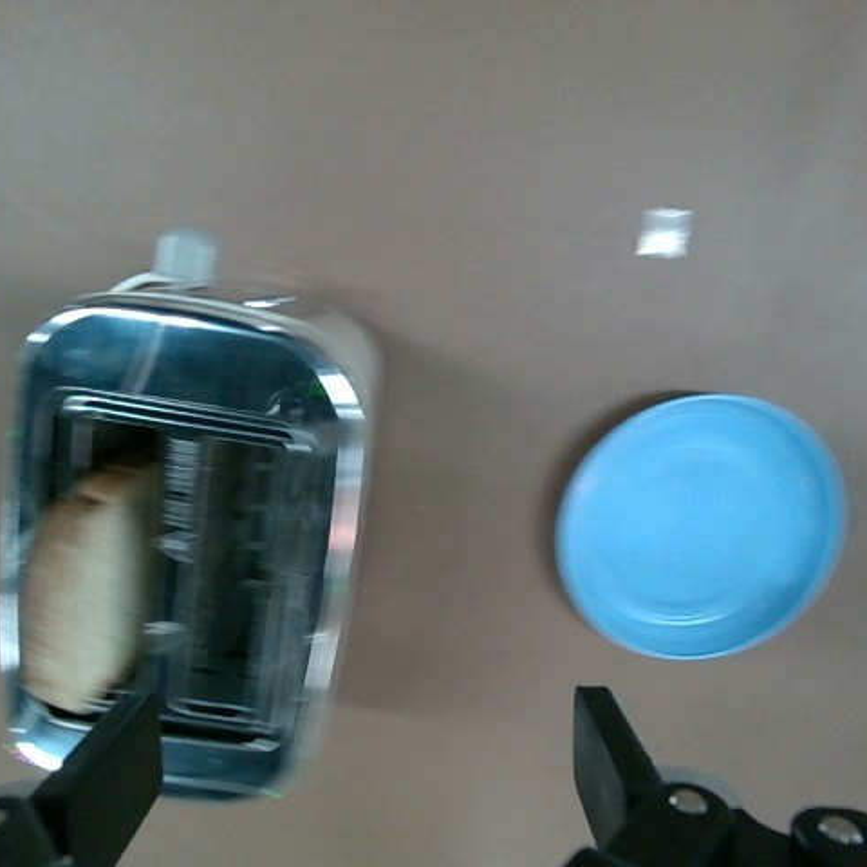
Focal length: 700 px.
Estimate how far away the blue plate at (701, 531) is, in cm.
50.2
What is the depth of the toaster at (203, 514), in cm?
31.2
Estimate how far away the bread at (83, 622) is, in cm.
30.8
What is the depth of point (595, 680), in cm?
54.3
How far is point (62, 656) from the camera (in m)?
0.285
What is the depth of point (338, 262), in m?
0.465
